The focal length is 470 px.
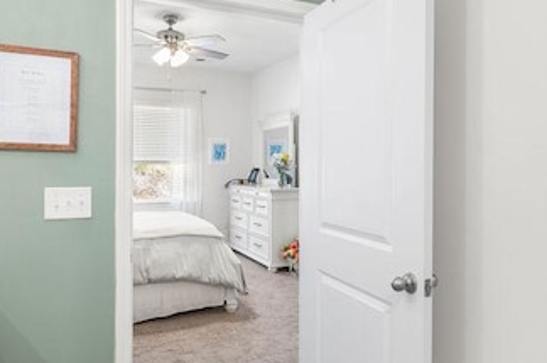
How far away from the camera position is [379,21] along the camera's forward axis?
1621mm

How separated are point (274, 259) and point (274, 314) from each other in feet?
5.02

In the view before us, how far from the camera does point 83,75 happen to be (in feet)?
5.86

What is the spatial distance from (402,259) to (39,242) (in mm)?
1322

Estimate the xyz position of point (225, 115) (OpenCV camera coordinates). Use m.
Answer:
(-0.70, -0.95, 6.70)

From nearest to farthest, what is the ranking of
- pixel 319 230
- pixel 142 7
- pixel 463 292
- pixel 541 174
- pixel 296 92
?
pixel 541 174, pixel 463 292, pixel 319 230, pixel 142 7, pixel 296 92

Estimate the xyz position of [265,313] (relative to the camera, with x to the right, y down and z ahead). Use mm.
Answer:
(-70, 1127, 3988)

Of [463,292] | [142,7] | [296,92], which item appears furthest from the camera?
[296,92]

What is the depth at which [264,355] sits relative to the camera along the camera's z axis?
311cm

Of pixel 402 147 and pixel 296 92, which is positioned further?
pixel 296 92

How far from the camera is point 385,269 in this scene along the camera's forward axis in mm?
1570

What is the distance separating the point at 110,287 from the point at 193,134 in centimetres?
472

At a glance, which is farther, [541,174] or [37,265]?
[37,265]

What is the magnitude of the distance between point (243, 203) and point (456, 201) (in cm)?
473

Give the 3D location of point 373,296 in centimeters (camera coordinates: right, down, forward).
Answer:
(35, 40, 165)

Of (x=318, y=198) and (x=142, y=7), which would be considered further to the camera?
(x=142, y=7)

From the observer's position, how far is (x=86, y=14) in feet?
5.86

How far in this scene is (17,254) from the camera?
1.71 meters

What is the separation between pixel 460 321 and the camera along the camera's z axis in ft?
5.07

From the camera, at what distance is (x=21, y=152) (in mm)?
1713

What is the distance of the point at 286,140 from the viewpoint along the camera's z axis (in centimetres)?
595

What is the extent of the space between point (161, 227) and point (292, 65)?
285cm

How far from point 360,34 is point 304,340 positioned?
4.52 ft
